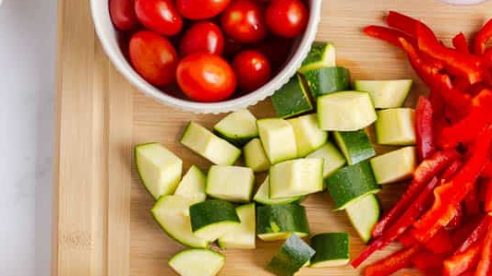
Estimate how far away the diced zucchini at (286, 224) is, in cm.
82.5
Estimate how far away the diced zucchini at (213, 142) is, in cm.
83.0
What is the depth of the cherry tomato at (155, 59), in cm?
79.7
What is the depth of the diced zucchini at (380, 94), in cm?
83.6
